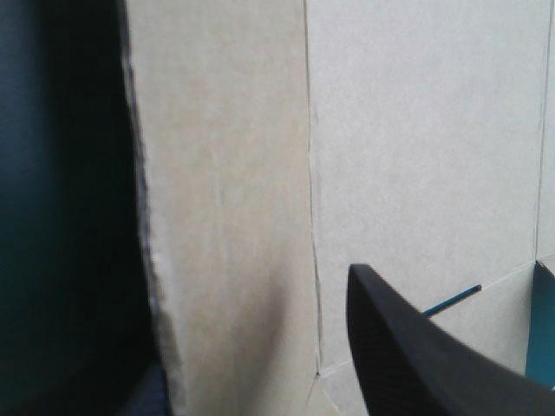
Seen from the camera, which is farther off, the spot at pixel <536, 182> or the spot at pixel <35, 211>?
spot at pixel <536, 182>
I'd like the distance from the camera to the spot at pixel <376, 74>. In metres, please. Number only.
0.179
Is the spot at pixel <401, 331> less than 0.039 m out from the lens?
no
